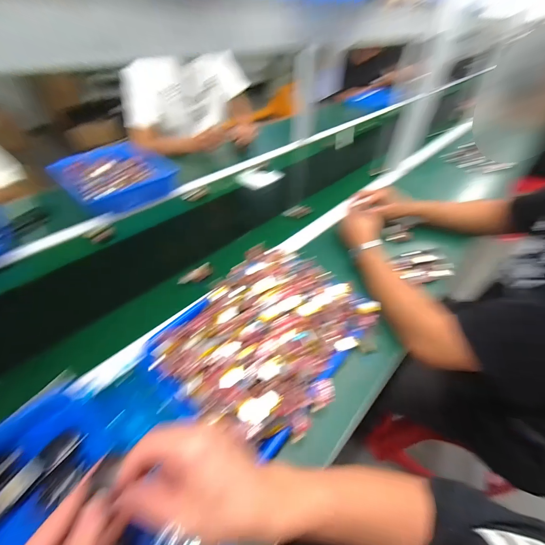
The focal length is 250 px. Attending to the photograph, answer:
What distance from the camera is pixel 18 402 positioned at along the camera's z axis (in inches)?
15.00

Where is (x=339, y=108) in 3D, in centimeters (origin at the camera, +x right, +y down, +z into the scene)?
(46.7, -114.4, 171.7)

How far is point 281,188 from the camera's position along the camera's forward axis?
3.409 feet

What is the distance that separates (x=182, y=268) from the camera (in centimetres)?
83.2

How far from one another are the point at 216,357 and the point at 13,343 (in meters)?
0.496

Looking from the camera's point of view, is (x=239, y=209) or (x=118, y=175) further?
(x=239, y=209)

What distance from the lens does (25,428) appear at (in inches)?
12.86

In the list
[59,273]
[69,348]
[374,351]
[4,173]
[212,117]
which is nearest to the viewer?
[374,351]

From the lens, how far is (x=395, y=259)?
0.581 metres

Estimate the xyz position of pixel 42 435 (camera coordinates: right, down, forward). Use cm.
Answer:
(-30.2, 21.4, 32.4)

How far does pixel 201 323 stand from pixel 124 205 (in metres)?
0.542

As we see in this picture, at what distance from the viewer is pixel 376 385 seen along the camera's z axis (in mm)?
386

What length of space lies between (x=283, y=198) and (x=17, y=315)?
0.893 meters

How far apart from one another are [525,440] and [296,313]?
45.0 cm

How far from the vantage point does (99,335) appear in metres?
0.541

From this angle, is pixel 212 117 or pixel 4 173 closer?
pixel 4 173

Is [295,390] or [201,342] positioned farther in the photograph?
[201,342]

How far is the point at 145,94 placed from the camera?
0.902 meters

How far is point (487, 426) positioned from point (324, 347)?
375 millimetres

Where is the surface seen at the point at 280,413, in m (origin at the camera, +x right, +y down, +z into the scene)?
(0.010, 0.180, 0.315)

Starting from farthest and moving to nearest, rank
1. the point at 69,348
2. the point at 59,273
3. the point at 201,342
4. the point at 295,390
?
1. the point at 59,273
2. the point at 69,348
3. the point at 201,342
4. the point at 295,390

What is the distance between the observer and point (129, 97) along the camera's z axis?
34.58 inches

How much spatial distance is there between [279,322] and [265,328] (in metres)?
0.022
